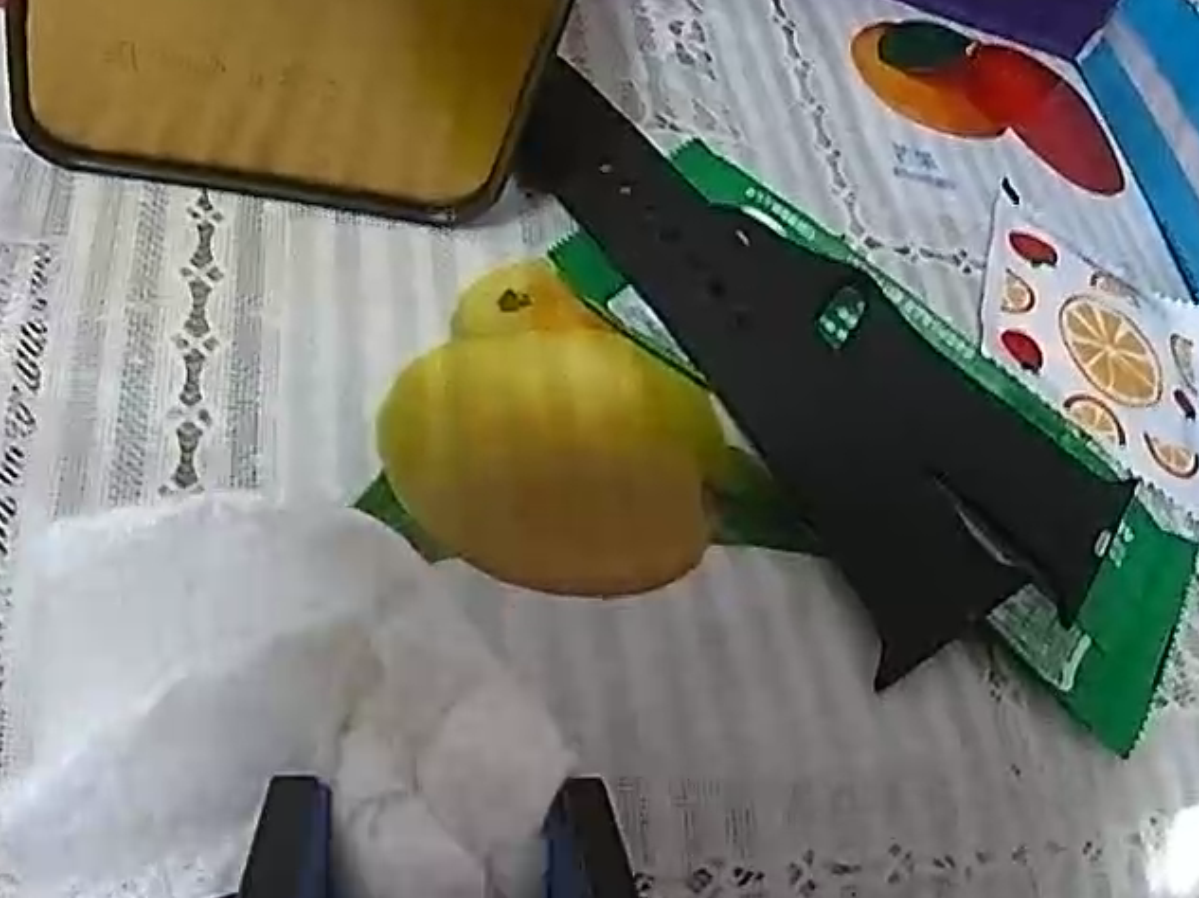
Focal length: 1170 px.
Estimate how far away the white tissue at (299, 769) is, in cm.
12.2
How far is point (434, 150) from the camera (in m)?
0.177
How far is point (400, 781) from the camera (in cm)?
11.3
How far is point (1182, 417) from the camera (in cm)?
21.0
